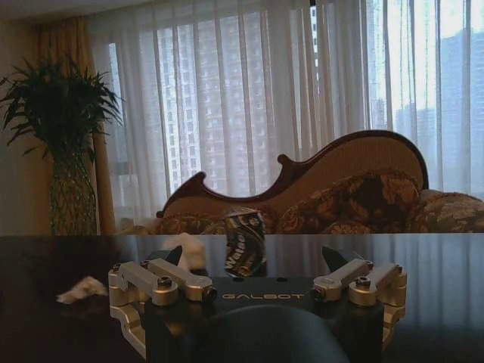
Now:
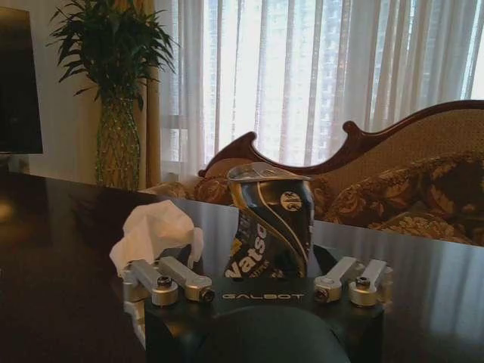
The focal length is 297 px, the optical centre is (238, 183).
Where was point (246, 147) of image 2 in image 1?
[198, 186]
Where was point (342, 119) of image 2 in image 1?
[276, 154]
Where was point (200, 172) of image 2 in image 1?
[157, 213]
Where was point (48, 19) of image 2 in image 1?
out of view
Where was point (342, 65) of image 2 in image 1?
[269, 109]
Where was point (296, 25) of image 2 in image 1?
[227, 77]
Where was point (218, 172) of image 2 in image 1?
[175, 211]
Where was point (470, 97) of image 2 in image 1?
[369, 127]
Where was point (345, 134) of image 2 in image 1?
[280, 165]
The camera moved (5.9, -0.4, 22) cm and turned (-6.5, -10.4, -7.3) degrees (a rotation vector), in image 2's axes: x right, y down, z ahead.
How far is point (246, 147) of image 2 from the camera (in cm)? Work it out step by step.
In image 1: (198, 186)
Lens distortion: small
Corrected for the turn = (198, 186) rotated by (6.5, 10.4, 7.3) degrees = (254, 151)
Disparity in x = 254 - 246 = 8 px, too small to triangulate
Depth by eye ≈ 178.0 cm
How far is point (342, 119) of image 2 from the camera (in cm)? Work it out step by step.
In image 1: (276, 154)
Lens distortion: small
Corrected for the turn = (276, 154) rotated by (6.5, 10.4, 7.3) degrees = (340, 126)
Disparity in y = 126 - 119 = 7 px, too small to triangulate
Depth by eye ≈ 208.1 cm
